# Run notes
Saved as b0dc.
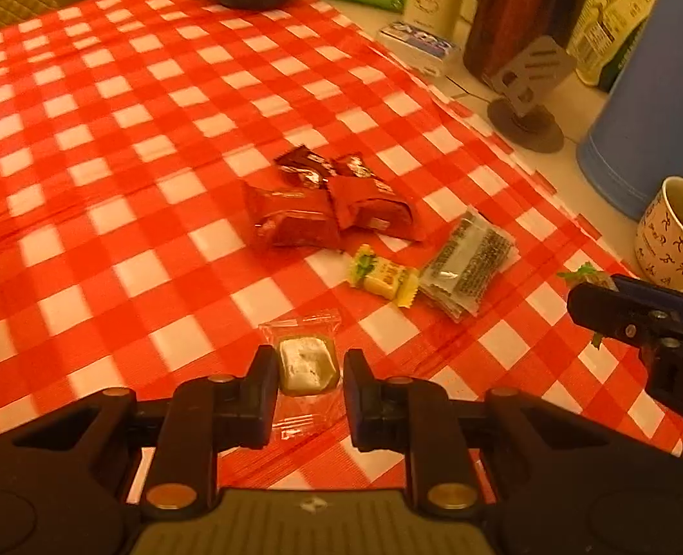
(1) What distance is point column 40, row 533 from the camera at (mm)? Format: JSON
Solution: {"estimate_mm": 47}
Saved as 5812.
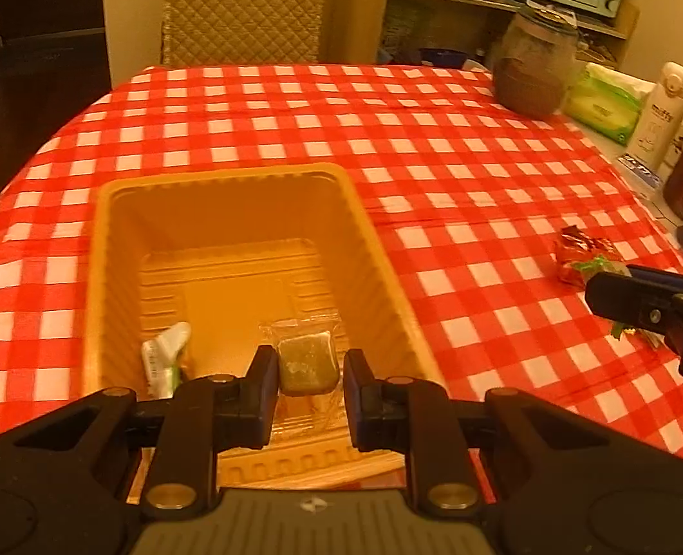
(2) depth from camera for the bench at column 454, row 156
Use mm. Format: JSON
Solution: {"estimate_mm": 586}
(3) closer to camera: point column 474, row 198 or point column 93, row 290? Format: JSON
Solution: {"estimate": "point column 93, row 290"}
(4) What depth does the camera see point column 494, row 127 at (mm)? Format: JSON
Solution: {"estimate_mm": 659}
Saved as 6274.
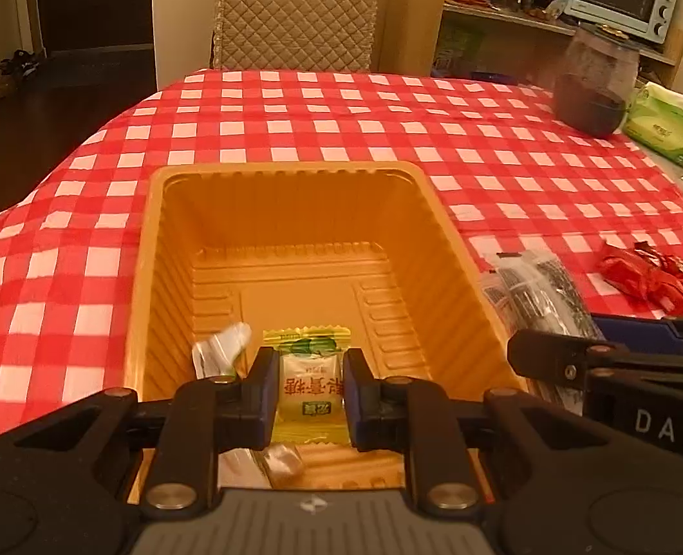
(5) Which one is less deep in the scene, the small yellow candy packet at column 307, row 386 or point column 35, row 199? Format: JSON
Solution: {"estimate": "small yellow candy packet at column 307, row 386"}
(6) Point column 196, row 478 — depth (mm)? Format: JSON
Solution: {"estimate_mm": 66}
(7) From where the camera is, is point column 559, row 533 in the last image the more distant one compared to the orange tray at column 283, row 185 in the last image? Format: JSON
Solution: {"estimate": false}
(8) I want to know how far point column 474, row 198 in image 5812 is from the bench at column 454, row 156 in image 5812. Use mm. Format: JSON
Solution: {"estimate_mm": 84}
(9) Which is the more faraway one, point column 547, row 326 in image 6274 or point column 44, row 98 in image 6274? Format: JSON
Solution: {"estimate": "point column 44, row 98 in image 6274"}
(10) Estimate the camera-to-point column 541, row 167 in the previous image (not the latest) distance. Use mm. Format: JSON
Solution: {"estimate_mm": 607}
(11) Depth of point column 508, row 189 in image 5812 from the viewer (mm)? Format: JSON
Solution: {"estimate_mm": 554}
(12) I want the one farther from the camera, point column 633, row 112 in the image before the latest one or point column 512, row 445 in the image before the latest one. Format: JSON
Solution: {"estimate": "point column 633, row 112 in the image before the latest one"}
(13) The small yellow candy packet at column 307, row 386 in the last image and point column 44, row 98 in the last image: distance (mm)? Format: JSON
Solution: {"estimate_mm": 2724}
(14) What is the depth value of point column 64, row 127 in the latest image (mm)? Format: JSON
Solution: {"estimate_mm": 1915}
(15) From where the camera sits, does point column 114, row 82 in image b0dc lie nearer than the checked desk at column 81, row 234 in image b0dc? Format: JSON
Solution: {"estimate": false}
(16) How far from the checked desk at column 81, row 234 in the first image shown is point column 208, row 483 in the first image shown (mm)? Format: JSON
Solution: {"estimate_mm": 283}
